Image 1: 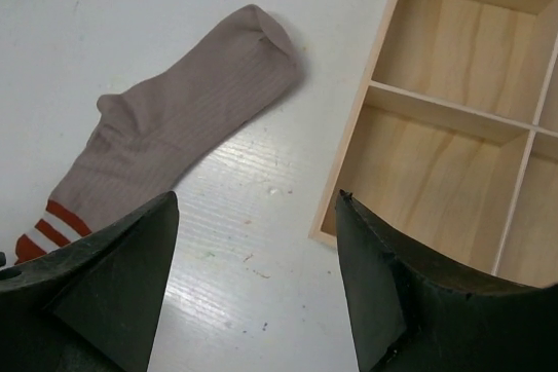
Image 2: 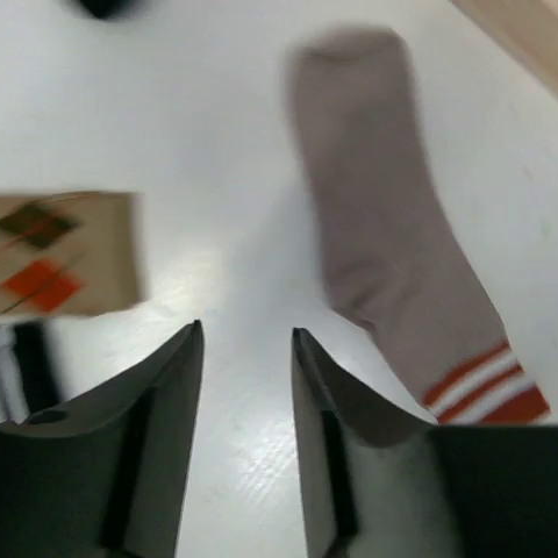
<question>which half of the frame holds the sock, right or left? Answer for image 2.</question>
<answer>right</answer>
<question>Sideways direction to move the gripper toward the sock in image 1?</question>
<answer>left</answer>
